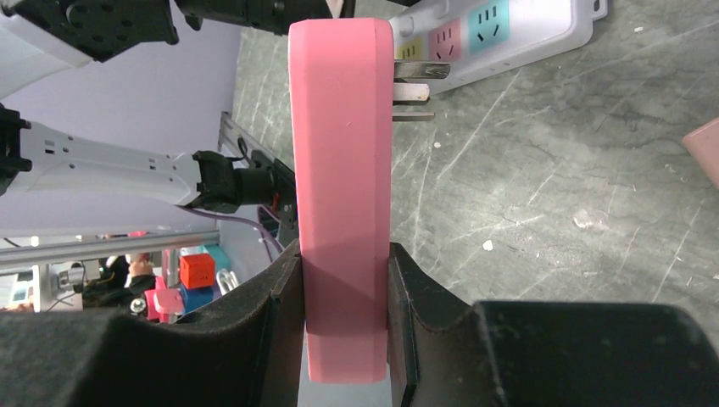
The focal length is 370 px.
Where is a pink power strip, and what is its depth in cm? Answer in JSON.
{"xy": [340, 48], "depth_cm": 10.2}
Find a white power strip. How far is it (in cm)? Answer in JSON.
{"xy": [490, 36], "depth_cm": 27.2}
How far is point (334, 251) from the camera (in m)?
0.122
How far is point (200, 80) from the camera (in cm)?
76.8
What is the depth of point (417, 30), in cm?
32.7
